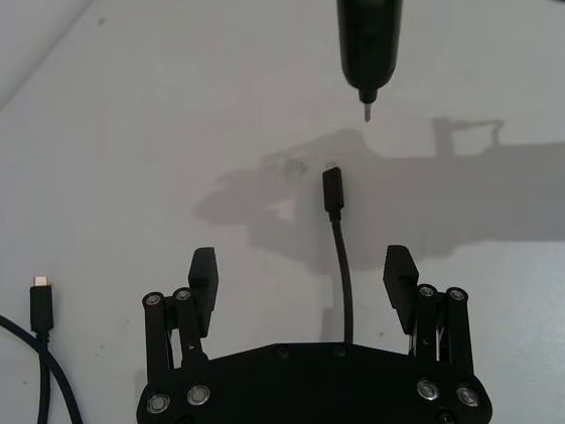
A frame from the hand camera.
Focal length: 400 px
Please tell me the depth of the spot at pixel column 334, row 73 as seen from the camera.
11.6 inches
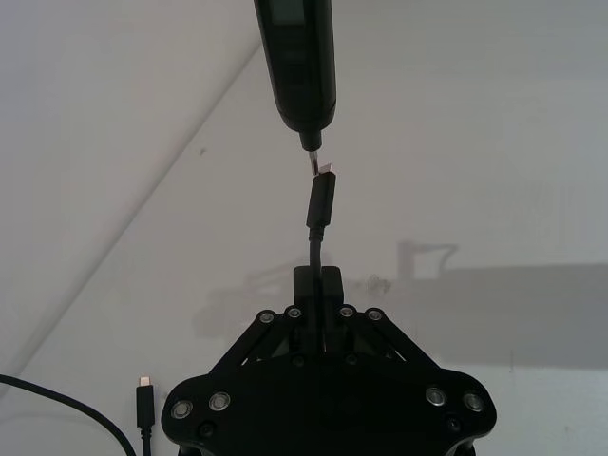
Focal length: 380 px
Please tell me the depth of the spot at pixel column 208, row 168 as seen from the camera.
16.9 inches
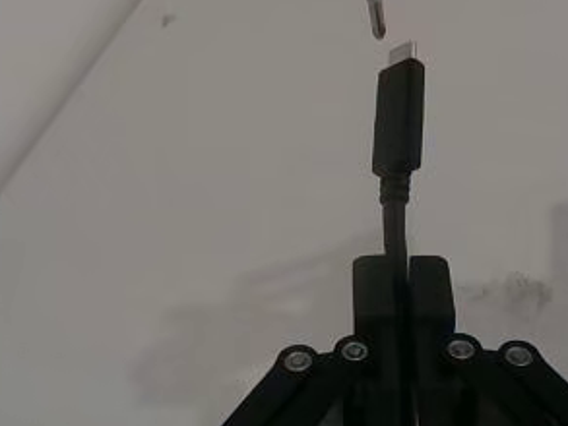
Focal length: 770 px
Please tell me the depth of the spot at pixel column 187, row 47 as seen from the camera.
17.2 inches
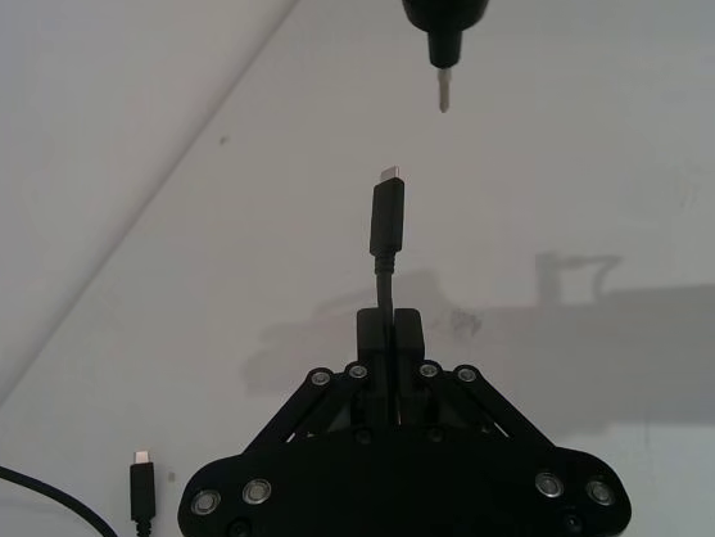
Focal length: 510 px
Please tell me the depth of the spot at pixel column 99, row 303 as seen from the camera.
15.4 inches
